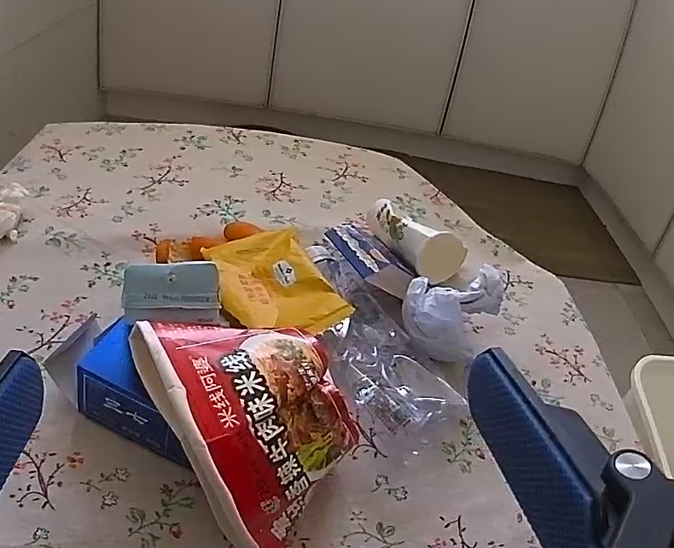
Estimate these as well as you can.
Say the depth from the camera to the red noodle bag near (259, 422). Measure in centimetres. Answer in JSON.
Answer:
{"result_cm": 24.3}
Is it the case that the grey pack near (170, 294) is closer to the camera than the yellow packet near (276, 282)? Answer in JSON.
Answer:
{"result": true}
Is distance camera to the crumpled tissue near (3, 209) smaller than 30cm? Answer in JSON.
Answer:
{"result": false}
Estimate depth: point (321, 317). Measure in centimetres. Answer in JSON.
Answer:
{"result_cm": 33.2}
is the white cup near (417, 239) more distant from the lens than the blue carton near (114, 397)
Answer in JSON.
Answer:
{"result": true}
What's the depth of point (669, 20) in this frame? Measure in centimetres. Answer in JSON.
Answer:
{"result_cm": 85.5}
